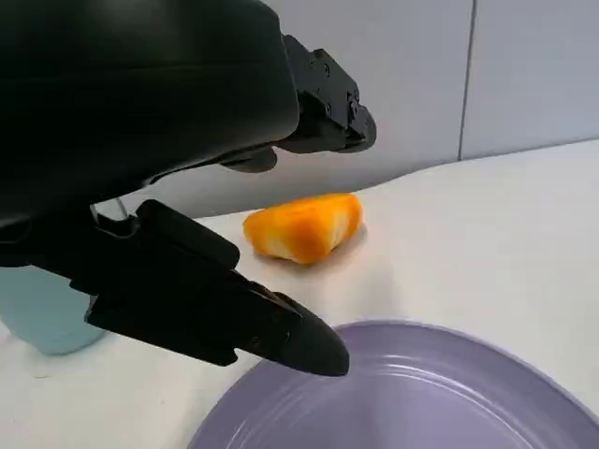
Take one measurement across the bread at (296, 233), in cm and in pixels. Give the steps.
True size ≈ 9.8 cm
Edge pixels: (250, 243), (361, 221)
Size in pixels = √((361 - 250)² + (243 - 221)²) = 113 px
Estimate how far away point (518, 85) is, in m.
0.376
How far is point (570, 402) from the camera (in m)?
0.168
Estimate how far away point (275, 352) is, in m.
0.102
